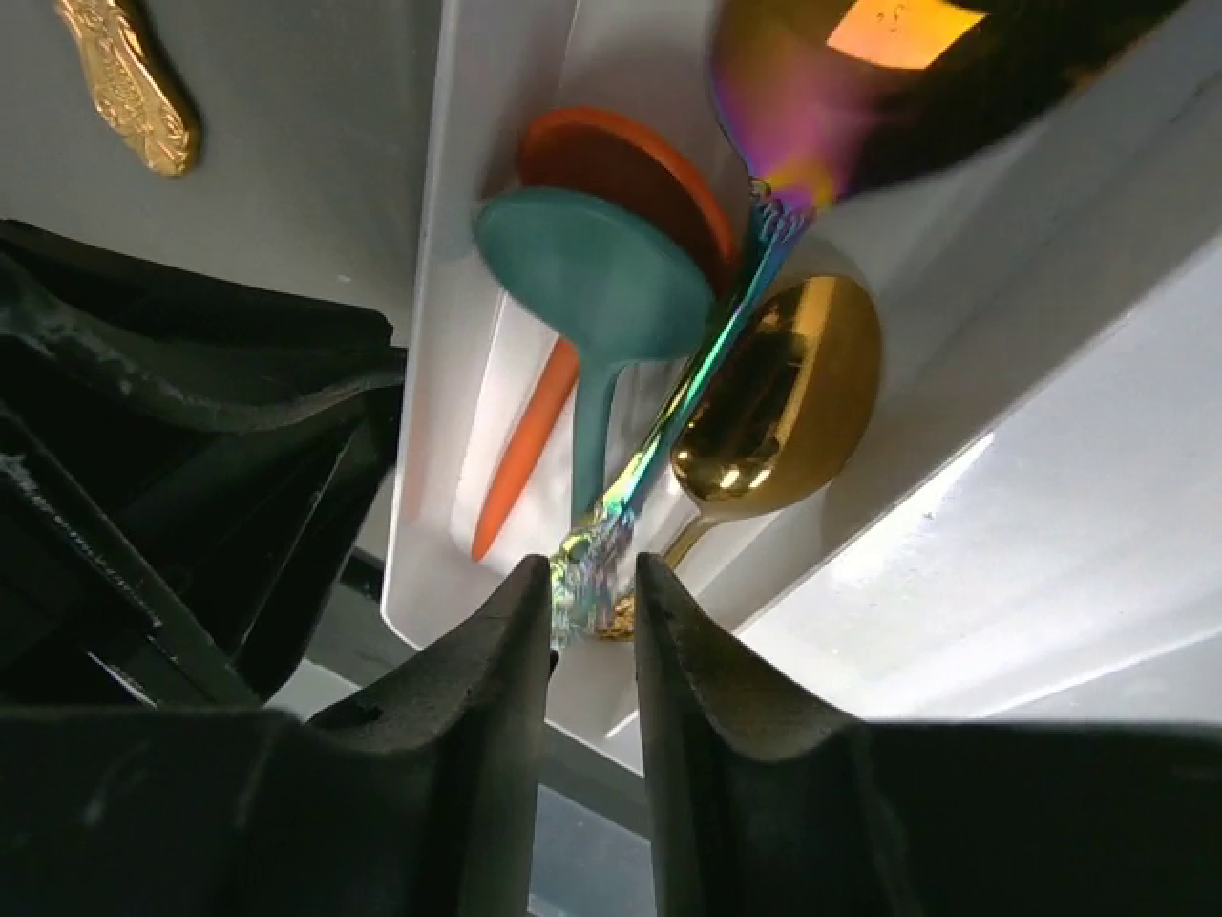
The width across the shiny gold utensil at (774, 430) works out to 1.2 inches.
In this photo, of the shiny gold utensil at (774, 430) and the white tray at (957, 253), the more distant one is the shiny gold utensil.
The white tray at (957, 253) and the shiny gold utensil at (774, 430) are 1.6 inches apart.
